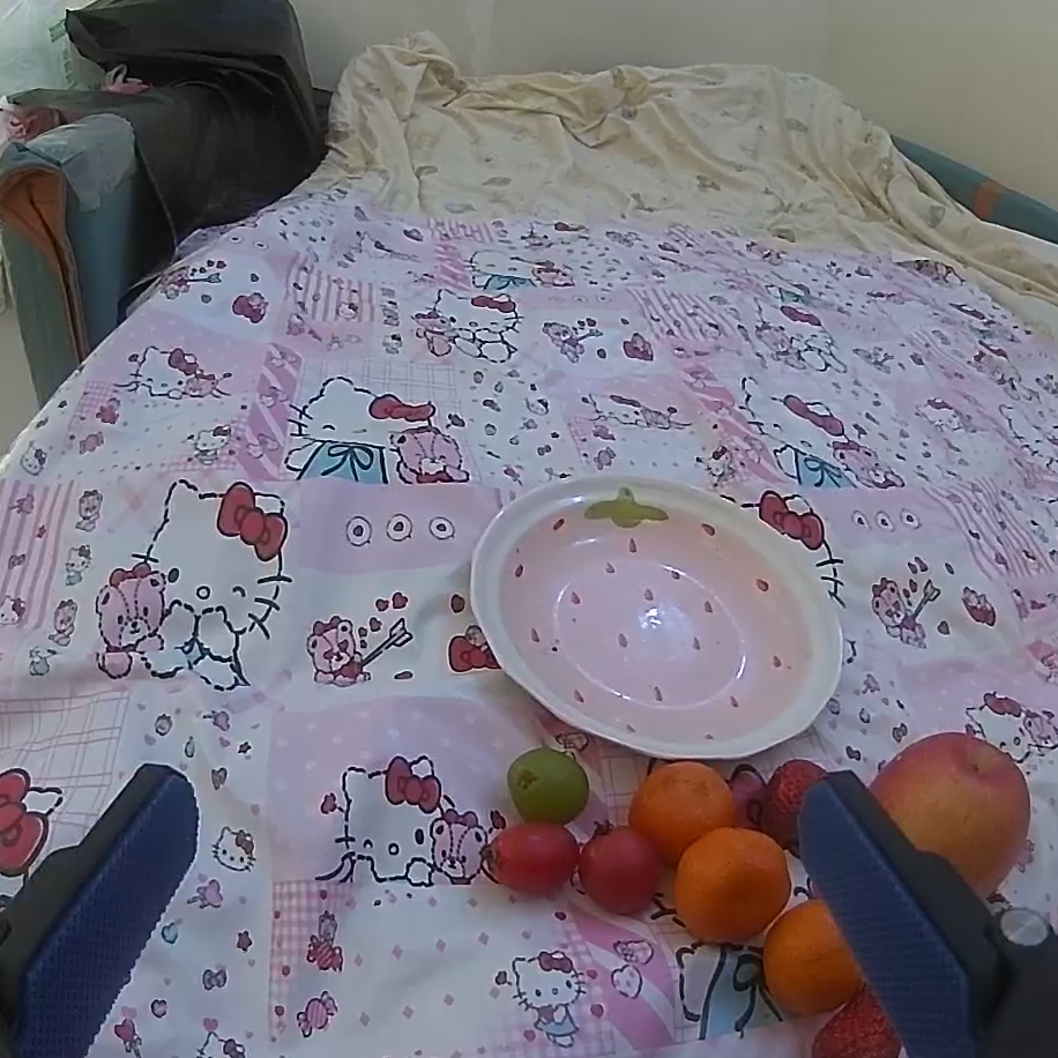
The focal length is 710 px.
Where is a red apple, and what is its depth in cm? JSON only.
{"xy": [955, 796], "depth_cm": 22.9}
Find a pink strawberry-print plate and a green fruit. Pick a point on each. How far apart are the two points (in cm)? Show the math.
Pink strawberry-print plate: at (648, 608), depth ≈ 38.7 cm
Green fruit: at (545, 780), depth ≈ 26.9 cm
Offset across the image ≈ 8.9 cm
Depth offset = 38.7 - 26.9 = 11.8 cm
Straight-line distance = √(offset across the image² + depth offset²) = √(8.9² + 11.8²) = 14.8 cm
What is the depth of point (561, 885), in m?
0.250
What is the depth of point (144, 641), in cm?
31.5
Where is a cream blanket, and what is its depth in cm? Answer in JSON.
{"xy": [719, 144], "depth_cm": 123.7}
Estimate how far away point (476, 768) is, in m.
0.290
